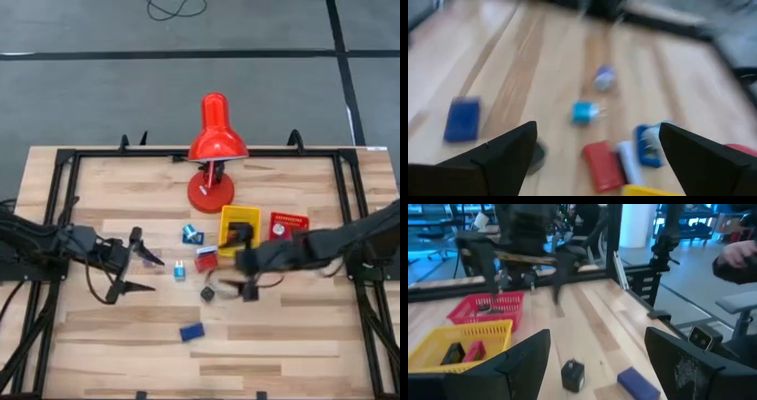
Which way should the end effector shift to line up with the black cube near (572, 373), left or right? -> left
Compute the x-y correction (end-effector frame, no approach) needed to point the gripper at the blue block near (637, 382). I need it in cm. A rough figure will do. Use signs: + is left and down. -> -8, 16
How far forward of the tool tip is the blue block near (637, 382), along the tool axis? I need it in cm. A rough figure will do. -> 13
How far away from the viewer does the black cube near (572, 373) sit? I need it in cm. A rough figure will do. -> 28
In the wrist camera image, does the gripper need to move up or down to point straight at the black cube near (572, 373)? -> down
